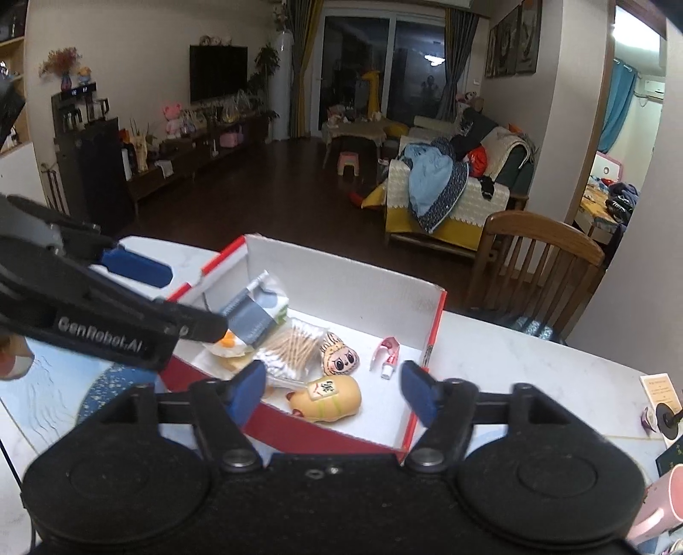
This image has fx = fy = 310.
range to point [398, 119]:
4.03 m
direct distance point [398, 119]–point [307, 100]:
1.38 m
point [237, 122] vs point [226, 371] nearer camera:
point [226, 371]
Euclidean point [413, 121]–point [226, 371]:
4.55 m
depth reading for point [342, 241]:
2.06 m
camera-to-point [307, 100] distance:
4.15 m
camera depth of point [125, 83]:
1.83 m
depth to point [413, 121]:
3.96 m
